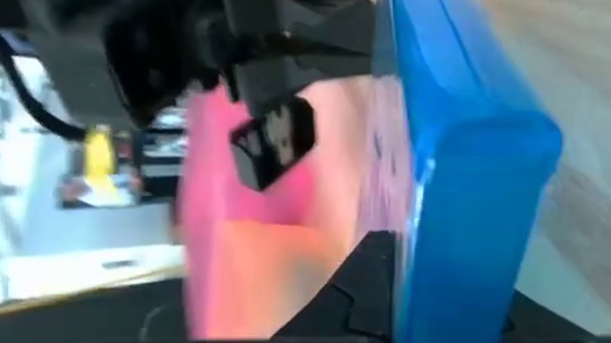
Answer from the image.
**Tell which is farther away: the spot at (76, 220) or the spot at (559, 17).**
the spot at (76, 220)

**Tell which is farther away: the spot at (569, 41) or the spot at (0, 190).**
the spot at (0, 190)

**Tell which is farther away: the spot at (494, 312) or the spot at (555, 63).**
the spot at (555, 63)

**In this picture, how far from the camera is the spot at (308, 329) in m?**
0.061 m

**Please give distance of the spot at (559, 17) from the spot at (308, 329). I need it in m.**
0.136 m

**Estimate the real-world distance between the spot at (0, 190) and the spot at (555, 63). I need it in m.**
3.224 m

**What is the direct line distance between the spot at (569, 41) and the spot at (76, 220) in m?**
3.015 m

